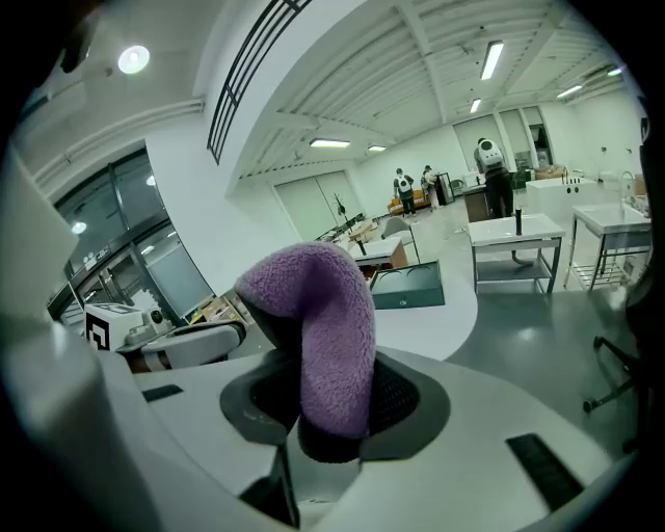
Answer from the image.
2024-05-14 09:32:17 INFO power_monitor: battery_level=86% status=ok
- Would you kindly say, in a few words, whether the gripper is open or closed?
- Closed around an item.
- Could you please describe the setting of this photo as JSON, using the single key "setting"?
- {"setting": "a large indoor workspace with white walls, tables and ceiling lights"}
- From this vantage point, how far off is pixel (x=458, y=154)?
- 3.45 m
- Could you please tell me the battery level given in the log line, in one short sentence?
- The battery level is 86%.
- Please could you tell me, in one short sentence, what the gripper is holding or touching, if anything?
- The gripper is holding a fuzzy purple cloth.
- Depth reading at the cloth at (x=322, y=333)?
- 0.08 m
